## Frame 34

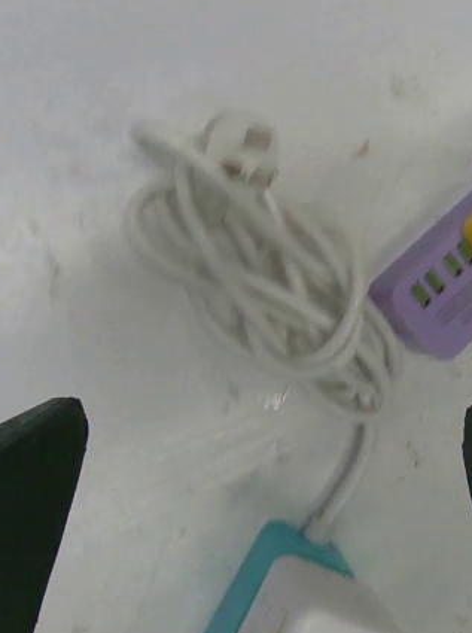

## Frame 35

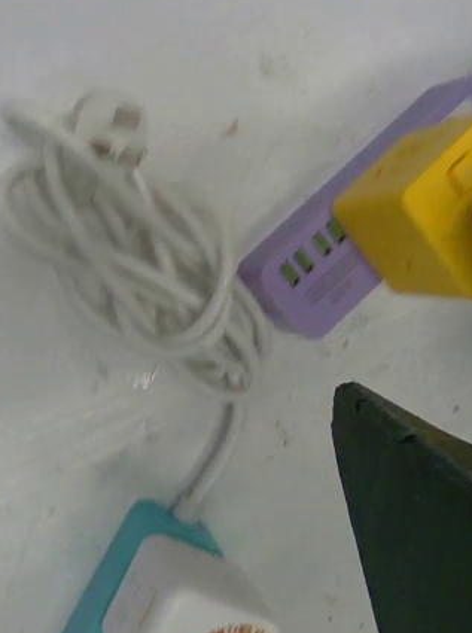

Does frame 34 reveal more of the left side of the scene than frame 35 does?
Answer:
yes
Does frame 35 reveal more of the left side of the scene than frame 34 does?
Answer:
no
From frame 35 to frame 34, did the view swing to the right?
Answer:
no
